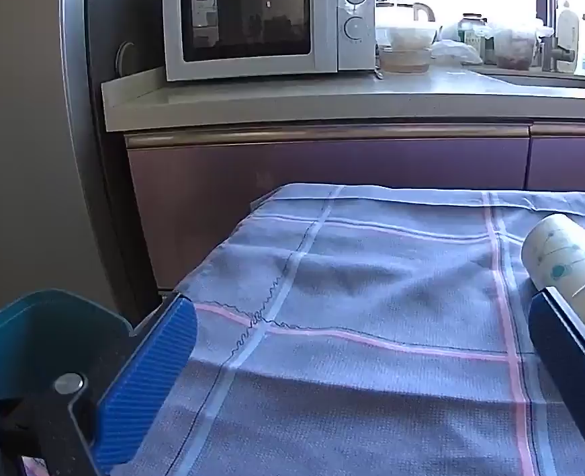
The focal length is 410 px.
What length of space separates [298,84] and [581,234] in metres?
0.601

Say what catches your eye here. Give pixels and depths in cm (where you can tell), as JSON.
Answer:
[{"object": "counter", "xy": [424, 98], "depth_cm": 61.4}, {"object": "teal bin", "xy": [21, 340]}, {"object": "cups", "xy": [571, 263], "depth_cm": 23.1}, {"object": "microwave", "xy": [262, 18], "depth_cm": 75.2}]

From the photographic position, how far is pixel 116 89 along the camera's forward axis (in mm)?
669

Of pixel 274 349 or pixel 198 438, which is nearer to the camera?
pixel 198 438

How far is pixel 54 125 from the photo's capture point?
0.576m

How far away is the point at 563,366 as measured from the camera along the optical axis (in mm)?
81

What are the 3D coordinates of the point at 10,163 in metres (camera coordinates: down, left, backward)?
(-0.107, 0.517, -0.612)

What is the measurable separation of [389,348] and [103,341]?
0.977ft

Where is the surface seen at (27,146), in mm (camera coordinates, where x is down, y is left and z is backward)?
(-134, 465, -595)

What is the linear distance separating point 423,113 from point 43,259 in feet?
2.441

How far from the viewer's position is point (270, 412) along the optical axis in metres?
0.211

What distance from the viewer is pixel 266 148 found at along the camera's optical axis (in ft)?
2.181

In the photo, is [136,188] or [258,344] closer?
[258,344]

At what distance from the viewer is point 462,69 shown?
95.7 centimetres

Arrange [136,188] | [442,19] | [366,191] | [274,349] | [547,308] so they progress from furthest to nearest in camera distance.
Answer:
[442,19], [136,188], [366,191], [274,349], [547,308]

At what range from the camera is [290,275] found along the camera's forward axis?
32.4 centimetres

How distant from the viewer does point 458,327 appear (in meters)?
0.257

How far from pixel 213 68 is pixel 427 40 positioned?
0.491 meters
